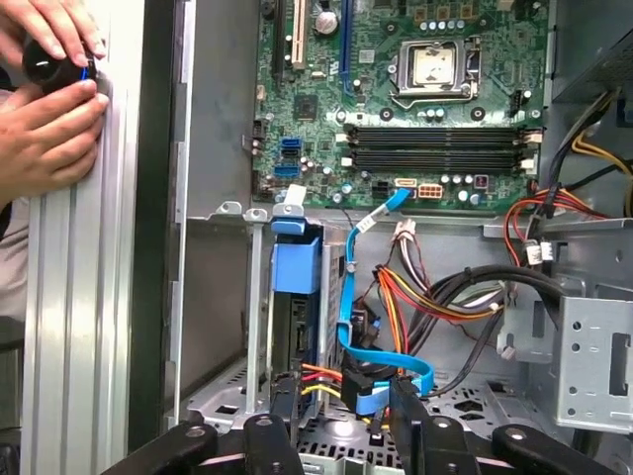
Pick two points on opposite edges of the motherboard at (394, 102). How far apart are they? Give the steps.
Real span ≈ 24.6 cm
Endpoints: (256, 98), (542, 108)
Span in pixels = sqrt((542 - 256)^2 + (108 - 98)^2) = 286 px
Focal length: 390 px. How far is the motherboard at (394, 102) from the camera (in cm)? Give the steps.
Depth = focal length * real span / span in pixels = 390 * 24.6 / 286 = 33.5 cm
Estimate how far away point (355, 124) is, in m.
0.35
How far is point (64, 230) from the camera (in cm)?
43.2
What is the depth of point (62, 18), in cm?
36.7
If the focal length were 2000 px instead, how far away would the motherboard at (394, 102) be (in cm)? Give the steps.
Depth = focal length * real span / span in pixels = 2000 * 24.6 / 286 = 172.0 cm
